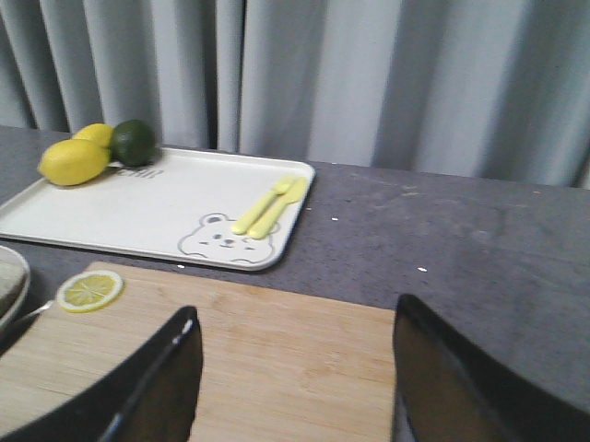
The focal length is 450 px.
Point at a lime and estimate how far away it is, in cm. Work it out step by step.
Position in the image: (134, 138)
Endpoints: (133, 120), (133, 166)
Size in the image = 166 - 120 = 46 px
Physical size: about 6.8 cm
Distance = focal length * physical size / size in the image = 450 * 6.8 / 46 = 66.5 cm
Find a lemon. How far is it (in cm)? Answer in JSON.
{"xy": [88, 290], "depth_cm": 44.1}
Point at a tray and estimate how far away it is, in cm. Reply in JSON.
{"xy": [171, 209], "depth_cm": 59.8}
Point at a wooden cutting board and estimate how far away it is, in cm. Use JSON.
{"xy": [298, 368], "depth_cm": 37.3}
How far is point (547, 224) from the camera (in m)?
0.590
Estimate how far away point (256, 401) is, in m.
0.347
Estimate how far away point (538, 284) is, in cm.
48.9
